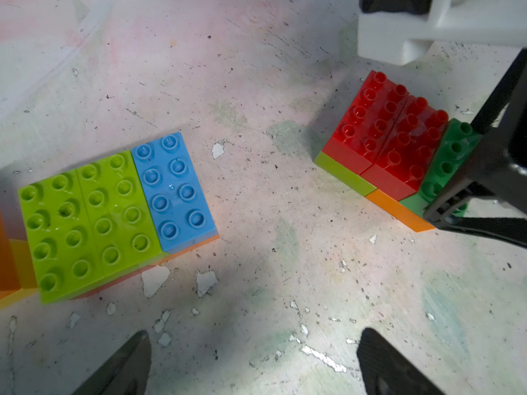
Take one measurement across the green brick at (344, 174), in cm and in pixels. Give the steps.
Physical size ≈ 4.7 cm
Opposite edges: (317, 156), (370, 192)
Size in the image = √((370 − 317)² + (192 − 156)²) = 64 px
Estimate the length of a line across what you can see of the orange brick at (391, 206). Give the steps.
Physical size ≈ 4.8 cm
Opposite edges: (371, 192), (426, 230)
Size in the image = √((426 − 371)² + (230 − 192)²) = 67 px
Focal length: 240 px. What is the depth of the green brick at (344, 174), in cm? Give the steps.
Distance = focal length × physical size / size in the image = 240 × 4.7 / 64 = 17.6 cm
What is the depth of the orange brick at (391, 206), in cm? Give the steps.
Distance = focal length × physical size / size in the image = 240 × 4.8 / 67 = 17.2 cm
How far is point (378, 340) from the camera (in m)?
0.084
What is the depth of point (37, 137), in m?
0.182
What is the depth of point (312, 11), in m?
0.229
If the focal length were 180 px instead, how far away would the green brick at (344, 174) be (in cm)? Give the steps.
Distance = focal length × physical size / size in the image = 180 × 4.7 / 64 = 13.2 cm
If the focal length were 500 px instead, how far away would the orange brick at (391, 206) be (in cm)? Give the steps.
Distance = focal length × physical size / size in the image = 500 × 4.8 / 67 = 35.8 cm
